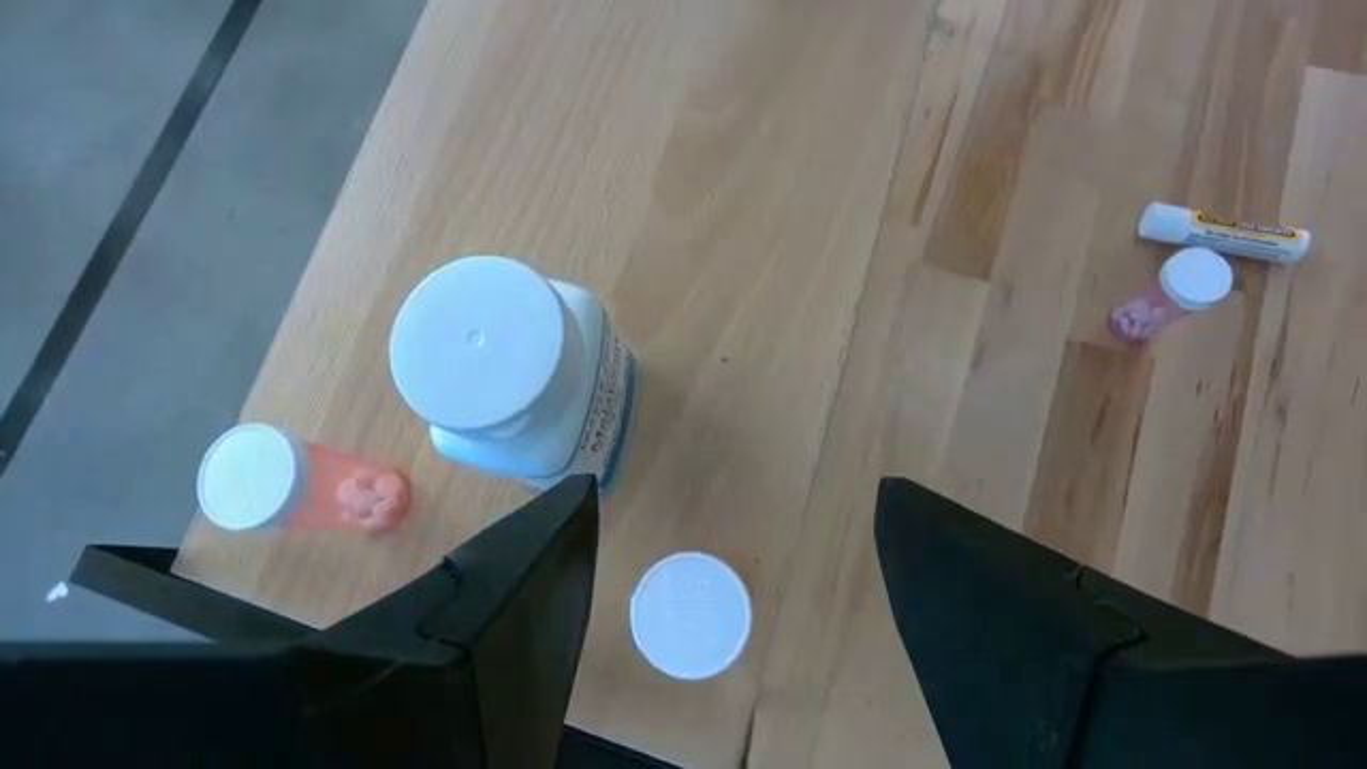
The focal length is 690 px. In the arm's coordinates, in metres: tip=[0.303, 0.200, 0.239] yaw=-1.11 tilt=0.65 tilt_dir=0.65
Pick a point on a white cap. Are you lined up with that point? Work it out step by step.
White cap: pixel (690, 599)
Spot straight below the gripper: (770, 550)
Error right in the picture ≈ -0.016 m
Error up in the picture ≈ -0.013 m
Picture right, in the arm's axes = (cos(yaw), sin(yaw)) = (cos(-1.11), sin(-1.11)) = (0.445, -0.896)
Picture up, in the arm's axes = (-sin(yaw), cos(yaw)) = (0.896, 0.445)
Move = error right × picture right + error up × picture up = -0.016 × (0.445, -0.896) + (-0.013) × (0.896, 0.445) = (-0.019, 0.009) m
New position = tip + move = (0.303, 0.200) + (-0.019, 0.009) = (0.284, 0.209) m
Length of the move = √((-0.019)² + 0.009²) = 0.021 m
Lined up (within 0.02 m)? 0.021 ≥ 0.02, so no
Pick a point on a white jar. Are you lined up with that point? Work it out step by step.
White jar: pixel (509, 359)
Spot straight below the gripper: (770, 550)
Error right in the picture ≈ -0.051 m
Error up in the picture ≈ 0.034 m
Picture right, in the arm's axes = (cos(yaw), sin(yaw)) = (cos(-1.11), sin(-1.11)) = (0.445, -0.896)
Picture up, in the arm's axes = (-sin(yaw), cos(yaw)) = (0.896, 0.445)
Move = error right × picture right + error up × picture up = -0.051 × (0.445, -0.896) + 0.034 × (0.896, 0.445) = (0.008, 0.061) m
New position = tip + move = (0.303, 0.200) + (0.008, 0.061) = (0.311, 0.261) m
Length of the move = √(0.008² + 0.061²) = 0.062 m
Lined up (within 0.02 m)? 0.062 ≥ 0.02, so no
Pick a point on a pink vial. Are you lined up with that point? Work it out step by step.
Pink vial: pixel (1192, 285)
Spot straight below the gripper: (770, 550)
Error right in the picture ≈ 0.185 m
Error up in the picture ≈ 0.117 m
Picture right, in the arm's axes = (cos(yaw), sin(yaw)) = (cos(-1.11), sin(-1.11)) = (0.445, -0.896)
Picture up, in the arm's axes = (-sin(yaw), cos(yaw)) = (0.896, 0.445)
Move = error right × picture right + error up × picture up = 0.185 × (0.445, -0.896) + 0.117 × (0.896, 0.445) = (0.187, -0.114) m
New position = tip + move = (0.303, 0.200) + (0.187, -0.114) = (0.490, 0.086) m
Length of the move = √(0.187² + (-0.114)²) = 0.219 m
Lined up (within 0.02 m)? 0.219 ≥ 0.02, so no
